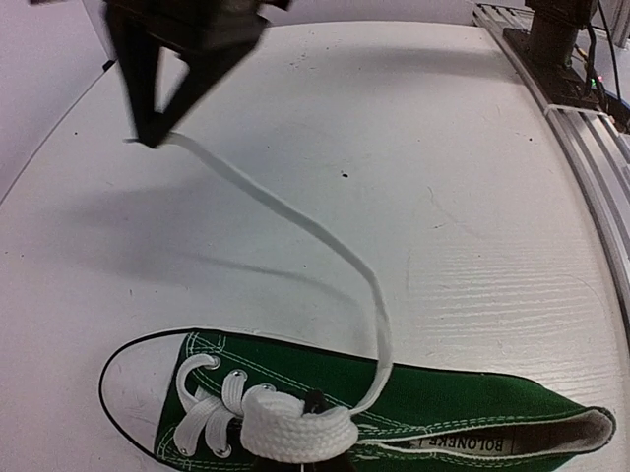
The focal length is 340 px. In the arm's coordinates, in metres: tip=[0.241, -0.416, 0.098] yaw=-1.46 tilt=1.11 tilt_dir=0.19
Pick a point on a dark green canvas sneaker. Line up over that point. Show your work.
Dark green canvas sneaker: at (434, 420)
Going straight down, the gripper lands at: (332, 423)
Gap right in the image: about 0.046 m
Gap up in the image: about -0.007 m
Image right, in the arm's axes = (cos(yaw), sin(yaw)) = (cos(-1.46), sin(-1.46)) = (0.111, -0.994)
Image up, in the arm's axes = (-sin(yaw), cos(yaw)) = (0.994, 0.111)
Move = gap right * image right + gap up * image up = 0.046 * (0.111, -0.994) + (-0.007) * (0.994, 0.111) = (-0.002, -0.047) m
Goal = tip + move = (0.241, -0.416) + (-0.002, -0.047) = (0.239, -0.463) m
Length of the move = sqrt((-0.002)^2 + (-0.047)^2) = 0.047 m
Lined up before moving (within 0.02 m)? 0.047 >= 0.02, so no
